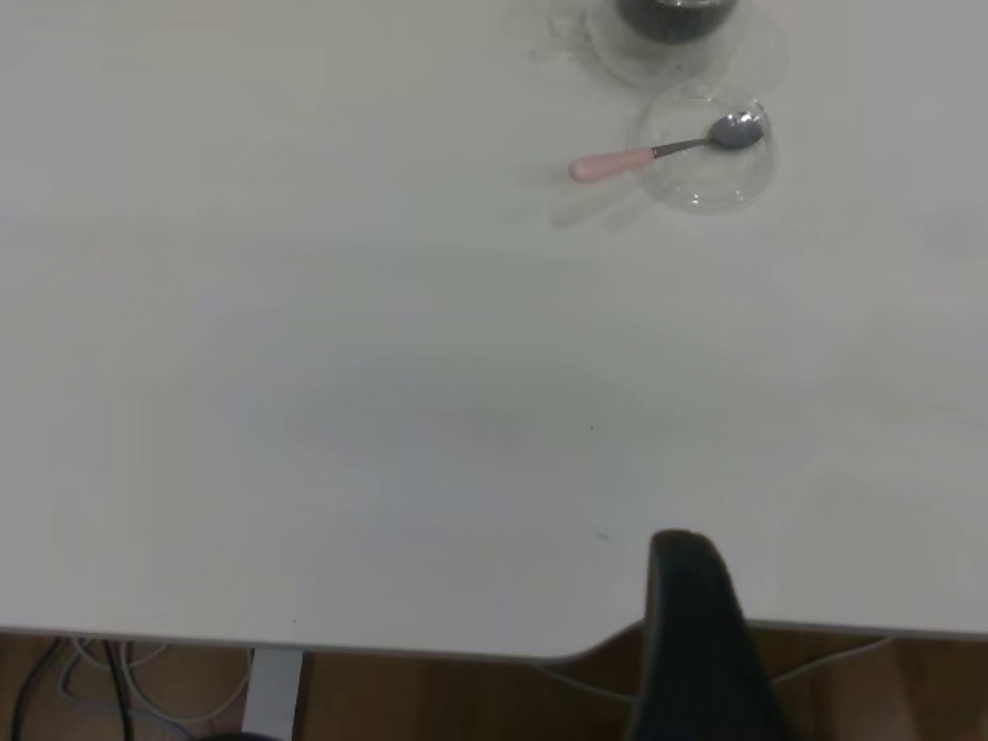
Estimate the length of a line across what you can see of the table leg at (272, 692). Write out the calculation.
Physical span ~ 6.3 cm
Edges: (247, 689), (296, 695)
Span in pixels = sqrt((296 - 247)**2 + (695 - 689)**2) = 49 px
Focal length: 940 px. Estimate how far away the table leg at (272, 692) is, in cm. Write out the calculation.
Depth = focal length * physical span / span in pixels = 940 * 6.3 / 49 = 120.9 cm
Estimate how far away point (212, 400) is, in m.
0.489
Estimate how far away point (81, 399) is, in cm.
48.6
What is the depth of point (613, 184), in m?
0.556
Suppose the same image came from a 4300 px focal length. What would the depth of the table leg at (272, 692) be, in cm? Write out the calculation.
Depth = focal length * physical span / span in pixels = 4300 * 6.3 / 49 = 552.9 cm
